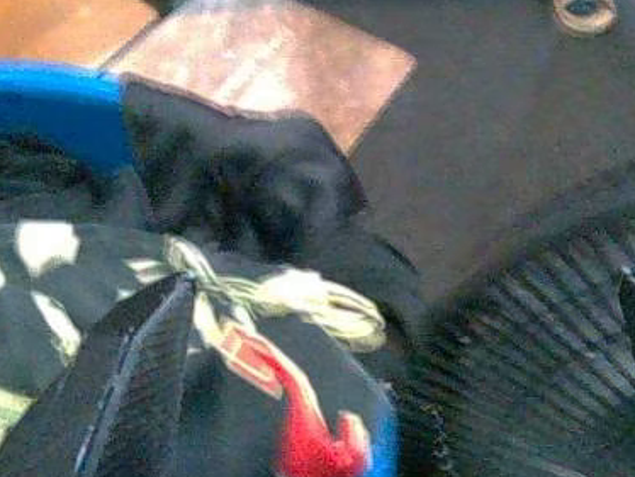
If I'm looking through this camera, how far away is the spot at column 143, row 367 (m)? I'd estimate 0.089 metres.
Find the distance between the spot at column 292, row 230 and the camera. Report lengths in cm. Looks like 28.0 centimetres.
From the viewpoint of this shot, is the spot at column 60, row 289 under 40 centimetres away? Yes
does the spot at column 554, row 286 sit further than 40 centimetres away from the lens No
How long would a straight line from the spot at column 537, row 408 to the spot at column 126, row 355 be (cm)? The distance is about 23.7 centimetres.
